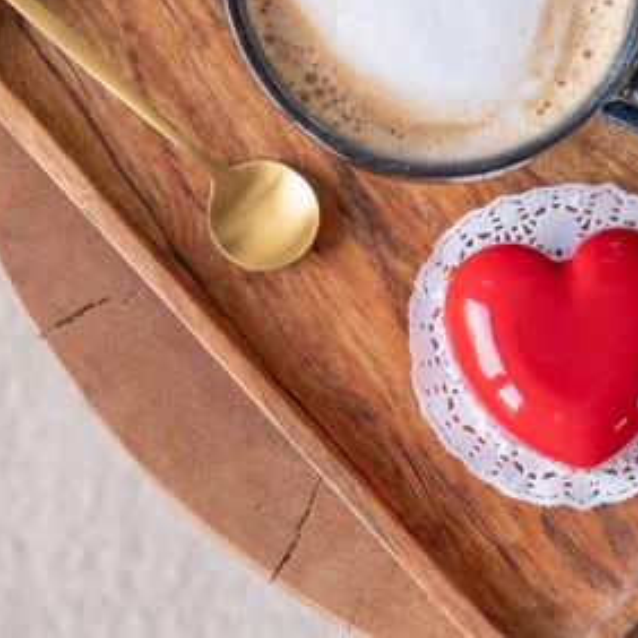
What is the depth value of the red heart shaped cake @ (x=571, y=340)?
Options: 59.6cm | 126.5cm | 268.2cm | 569.0cm
59.6cm

